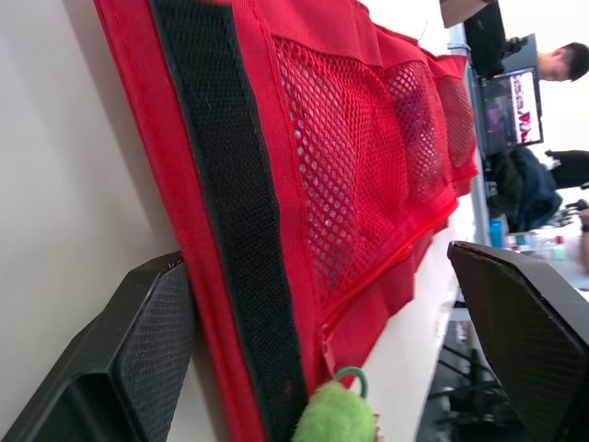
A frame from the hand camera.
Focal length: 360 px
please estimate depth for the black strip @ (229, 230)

About 3.5 in.

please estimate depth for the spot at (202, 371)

About 3.7 in.

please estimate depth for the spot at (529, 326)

About 2.6 in.

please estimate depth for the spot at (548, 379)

About 2.4 in.

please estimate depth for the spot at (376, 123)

About 7.3 in.

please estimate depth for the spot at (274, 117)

About 4.1 in.

